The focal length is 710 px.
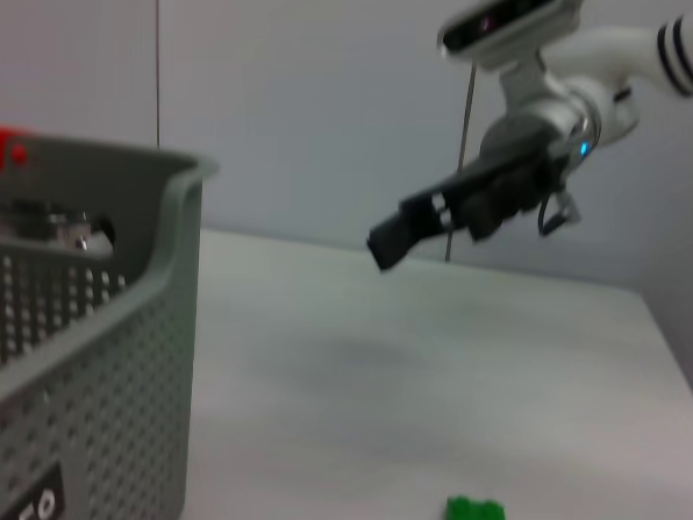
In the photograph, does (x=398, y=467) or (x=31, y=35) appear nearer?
(x=398, y=467)

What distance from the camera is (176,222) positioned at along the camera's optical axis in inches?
11.12

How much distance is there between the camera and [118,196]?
0.367 metres

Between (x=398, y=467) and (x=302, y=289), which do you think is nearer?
(x=398, y=467)

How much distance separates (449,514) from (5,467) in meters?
0.256

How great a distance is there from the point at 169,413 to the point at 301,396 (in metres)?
0.206

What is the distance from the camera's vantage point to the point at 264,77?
867 millimetres

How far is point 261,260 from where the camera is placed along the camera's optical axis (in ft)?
2.706

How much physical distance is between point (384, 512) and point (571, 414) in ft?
0.641

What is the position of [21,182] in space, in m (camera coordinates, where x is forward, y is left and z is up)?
(0.381, 0.174, 0.042)

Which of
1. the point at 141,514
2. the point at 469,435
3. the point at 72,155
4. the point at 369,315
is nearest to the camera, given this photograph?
the point at 141,514

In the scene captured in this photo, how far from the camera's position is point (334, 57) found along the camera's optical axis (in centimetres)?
84.1

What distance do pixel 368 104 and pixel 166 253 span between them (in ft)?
1.973

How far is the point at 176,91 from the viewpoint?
2.946 feet

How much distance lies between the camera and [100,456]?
25.6 centimetres

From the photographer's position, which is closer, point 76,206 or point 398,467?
point 76,206

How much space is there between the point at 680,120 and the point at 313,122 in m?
0.410

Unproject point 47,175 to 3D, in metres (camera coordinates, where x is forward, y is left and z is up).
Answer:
(0.376, 0.159, 0.045)

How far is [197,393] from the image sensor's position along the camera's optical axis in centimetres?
51.1

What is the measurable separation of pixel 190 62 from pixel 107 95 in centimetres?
11.0

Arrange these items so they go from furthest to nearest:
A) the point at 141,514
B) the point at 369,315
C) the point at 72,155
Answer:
the point at 369,315, the point at 72,155, the point at 141,514

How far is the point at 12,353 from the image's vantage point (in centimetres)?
40.8

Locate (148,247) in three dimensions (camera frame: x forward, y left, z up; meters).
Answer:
(0.370, 0.104, 0.007)
